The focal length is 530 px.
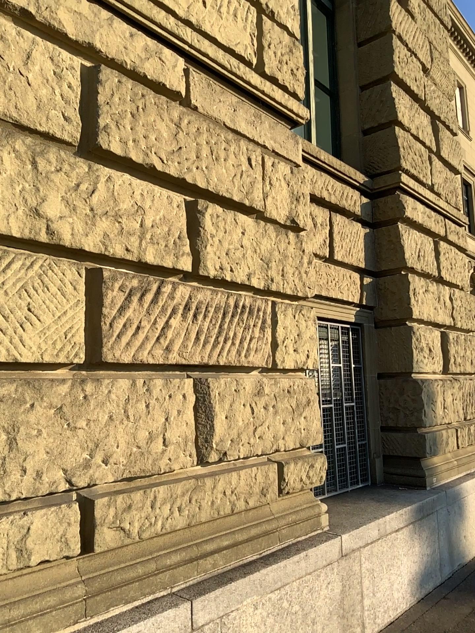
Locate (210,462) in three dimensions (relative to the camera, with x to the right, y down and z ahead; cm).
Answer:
(-14, 82, 281)

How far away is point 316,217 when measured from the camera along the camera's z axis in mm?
4484

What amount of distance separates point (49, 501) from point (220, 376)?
3.72ft

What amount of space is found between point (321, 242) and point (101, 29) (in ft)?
8.31

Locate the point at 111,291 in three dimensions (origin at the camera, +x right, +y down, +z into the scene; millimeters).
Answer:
(-575, -82, 2416)

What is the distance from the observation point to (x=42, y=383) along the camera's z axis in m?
2.09

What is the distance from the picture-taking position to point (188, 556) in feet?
8.52

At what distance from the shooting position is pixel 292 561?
3035 millimetres

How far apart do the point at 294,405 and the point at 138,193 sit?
164cm

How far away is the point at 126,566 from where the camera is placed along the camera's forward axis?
7.64 ft

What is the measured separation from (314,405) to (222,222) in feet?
4.52

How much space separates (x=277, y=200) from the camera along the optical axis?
3.63 m

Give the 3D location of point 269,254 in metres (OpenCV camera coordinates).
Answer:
(0.22, -0.36, 3.44)

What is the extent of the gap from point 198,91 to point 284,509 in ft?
8.45

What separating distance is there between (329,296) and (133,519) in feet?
9.19

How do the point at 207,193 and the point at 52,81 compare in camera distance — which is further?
the point at 207,193

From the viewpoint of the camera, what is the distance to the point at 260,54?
3611 millimetres

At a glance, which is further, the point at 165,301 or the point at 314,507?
the point at 314,507

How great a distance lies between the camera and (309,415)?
3465 mm

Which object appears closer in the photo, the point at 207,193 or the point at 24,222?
the point at 24,222

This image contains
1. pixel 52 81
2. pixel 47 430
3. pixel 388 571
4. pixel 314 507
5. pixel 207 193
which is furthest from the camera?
pixel 388 571

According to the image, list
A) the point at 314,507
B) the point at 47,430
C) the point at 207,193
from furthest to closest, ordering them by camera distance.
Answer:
1. the point at 314,507
2. the point at 207,193
3. the point at 47,430

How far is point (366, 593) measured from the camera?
355cm
